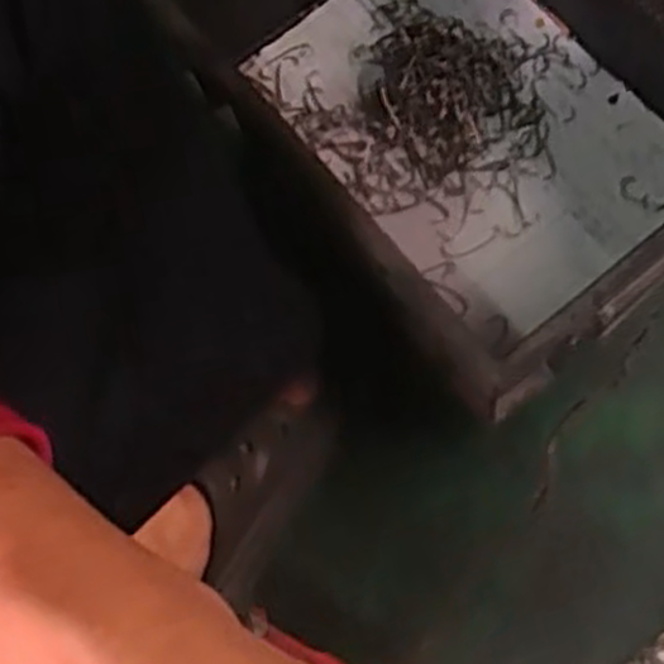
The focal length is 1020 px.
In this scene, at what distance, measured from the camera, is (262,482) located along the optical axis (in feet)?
1.860

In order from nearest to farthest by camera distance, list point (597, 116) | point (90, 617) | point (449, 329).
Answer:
point (90, 617), point (449, 329), point (597, 116)

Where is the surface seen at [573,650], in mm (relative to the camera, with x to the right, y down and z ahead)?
(136, 179, 583)

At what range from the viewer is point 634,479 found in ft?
2.015

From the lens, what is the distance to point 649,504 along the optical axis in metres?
0.610

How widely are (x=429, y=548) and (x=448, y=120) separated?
0.281m

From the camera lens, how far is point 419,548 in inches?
23.46

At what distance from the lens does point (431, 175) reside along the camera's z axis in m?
0.674

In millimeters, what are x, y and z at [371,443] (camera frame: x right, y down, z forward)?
(23, 65, 603)

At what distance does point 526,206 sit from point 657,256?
0.154m

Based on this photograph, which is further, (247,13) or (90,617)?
(247,13)

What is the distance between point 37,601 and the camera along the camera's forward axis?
0.217m

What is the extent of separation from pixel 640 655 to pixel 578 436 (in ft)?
0.414

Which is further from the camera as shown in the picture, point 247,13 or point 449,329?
point 247,13

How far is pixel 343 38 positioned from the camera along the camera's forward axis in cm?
71.4

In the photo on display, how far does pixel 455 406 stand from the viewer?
2.005ft

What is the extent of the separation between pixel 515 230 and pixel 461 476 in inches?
6.46

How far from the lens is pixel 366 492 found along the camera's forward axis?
59.7 cm

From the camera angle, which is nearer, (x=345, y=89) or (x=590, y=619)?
(x=590, y=619)

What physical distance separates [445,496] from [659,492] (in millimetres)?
130

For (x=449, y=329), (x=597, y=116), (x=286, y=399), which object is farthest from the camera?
(x=597, y=116)

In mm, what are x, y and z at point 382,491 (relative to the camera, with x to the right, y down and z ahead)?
(30, 92, 600)

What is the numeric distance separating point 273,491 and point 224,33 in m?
0.320
